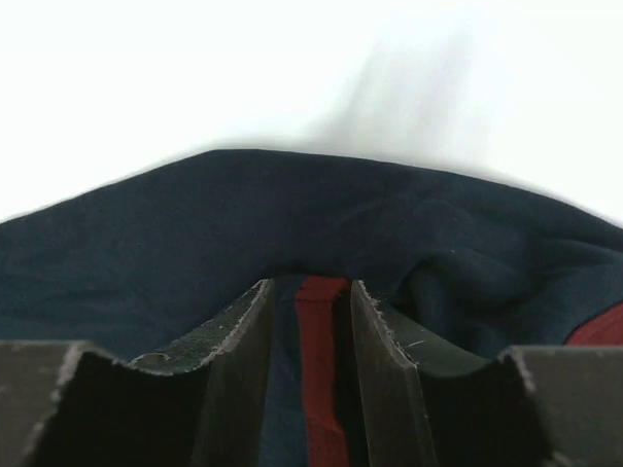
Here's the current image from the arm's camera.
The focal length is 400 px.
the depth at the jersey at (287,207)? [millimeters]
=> 203
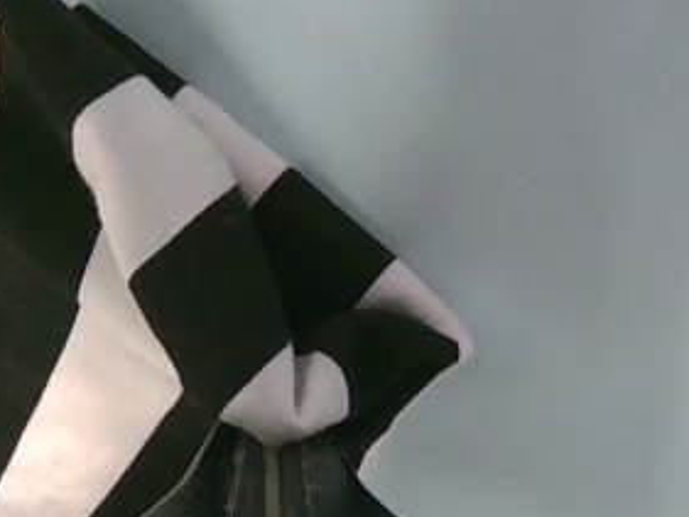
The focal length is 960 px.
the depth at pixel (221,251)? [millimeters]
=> 159
